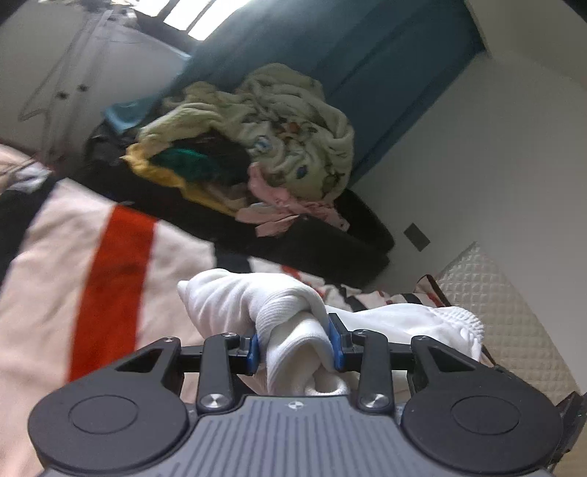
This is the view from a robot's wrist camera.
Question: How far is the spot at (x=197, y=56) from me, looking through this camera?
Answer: 95.4 centimeters

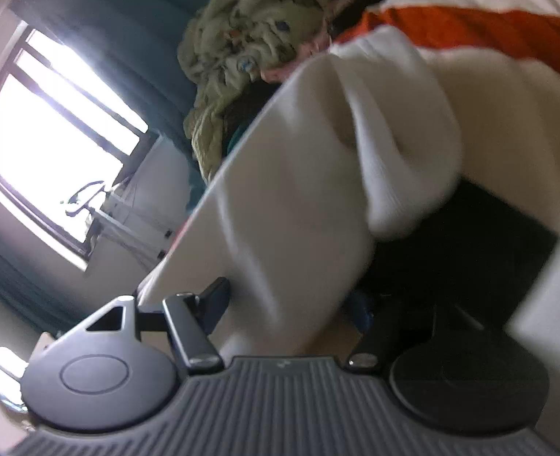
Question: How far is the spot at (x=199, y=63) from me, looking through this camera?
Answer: 105.5 centimeters

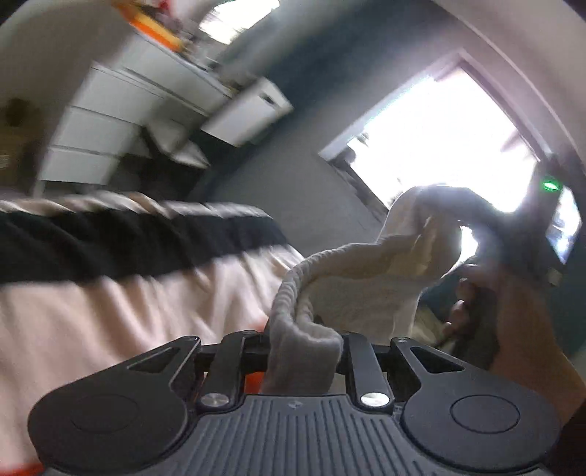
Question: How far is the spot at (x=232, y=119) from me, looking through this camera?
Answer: 108.3 centimeters

